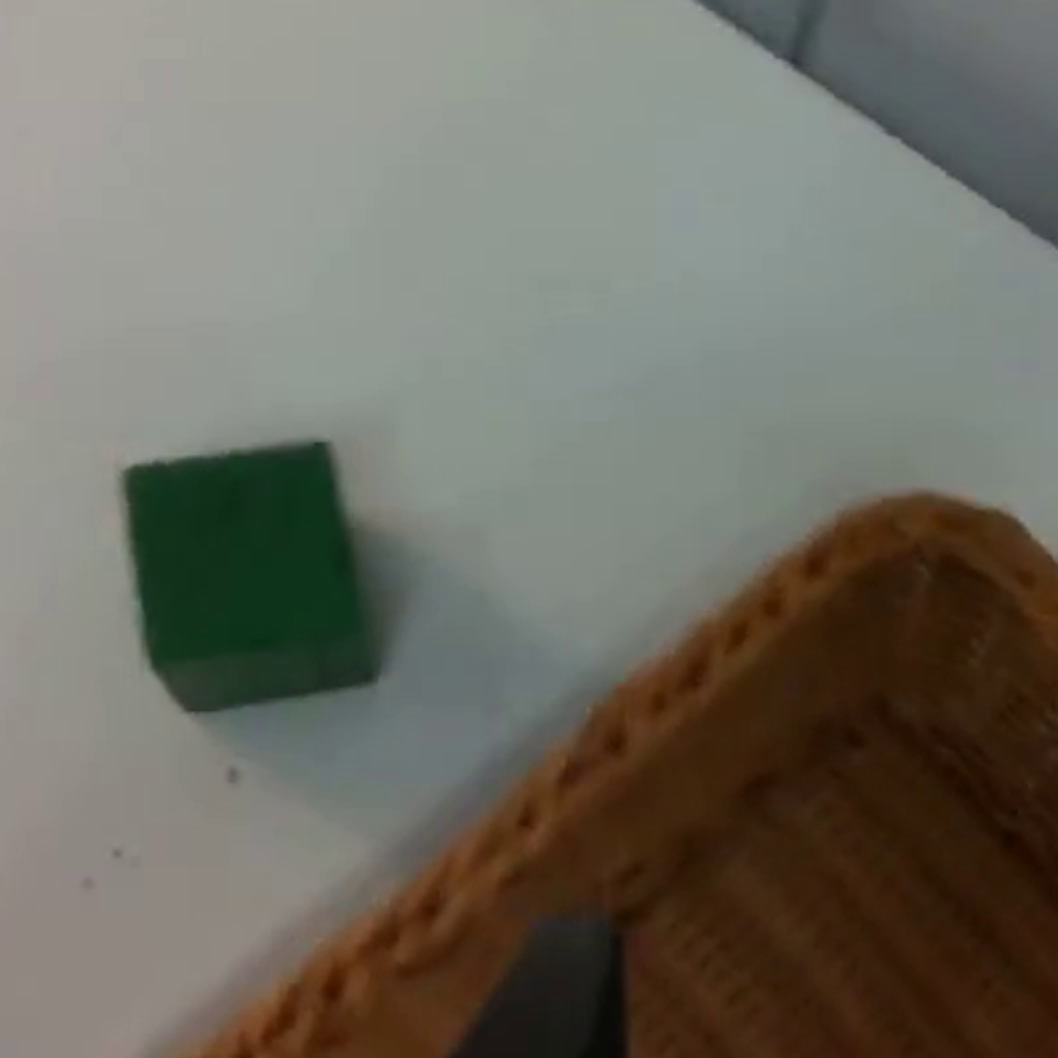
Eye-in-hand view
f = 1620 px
<question>I'm wondering whether the green cube is less wide than 10 cm. (yes/no)</question>
<answer>yes</answer>
<question>How far does the green cube lie from the point of view of this shot in cm?</question>
<answer>It's roughly 37.5 cm from the lens.</answer>
